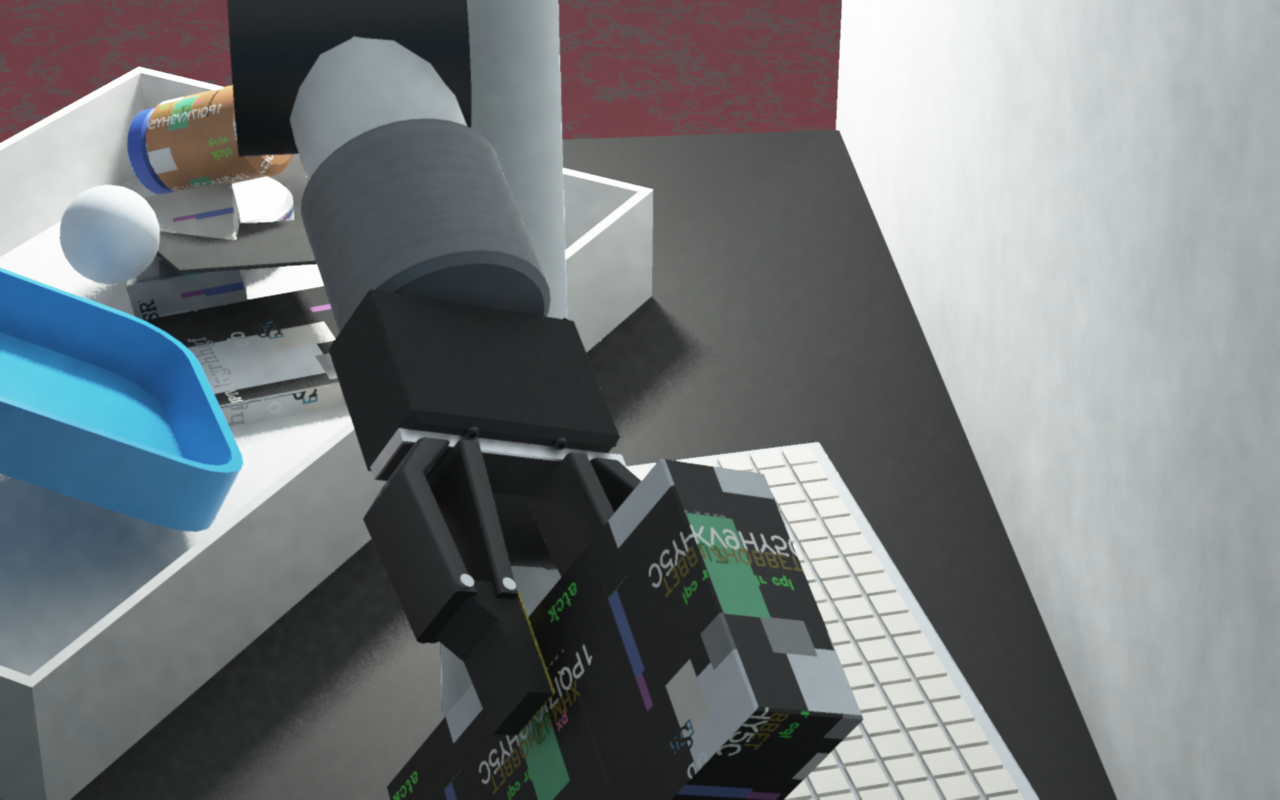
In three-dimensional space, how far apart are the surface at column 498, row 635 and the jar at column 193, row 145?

They're about 93 cm apart.

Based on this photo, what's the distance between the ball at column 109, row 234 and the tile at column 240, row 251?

Roughly 8 cm in a straight line.

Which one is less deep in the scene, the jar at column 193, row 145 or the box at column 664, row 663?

Closer: the box

